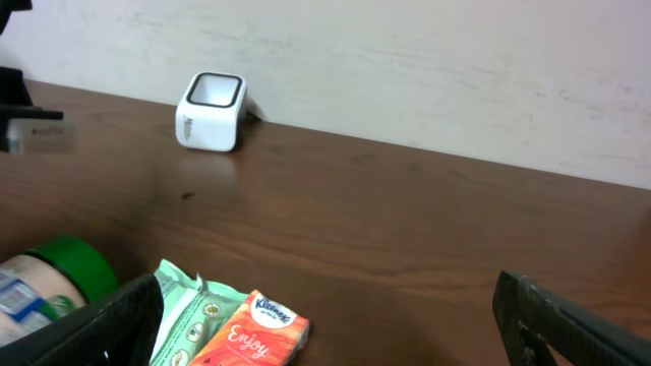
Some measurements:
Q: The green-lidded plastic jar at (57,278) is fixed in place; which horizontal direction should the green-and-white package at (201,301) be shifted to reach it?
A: left
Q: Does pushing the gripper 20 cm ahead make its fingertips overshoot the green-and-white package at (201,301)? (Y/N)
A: Y
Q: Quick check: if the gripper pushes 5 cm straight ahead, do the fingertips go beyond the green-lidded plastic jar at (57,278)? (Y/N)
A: N
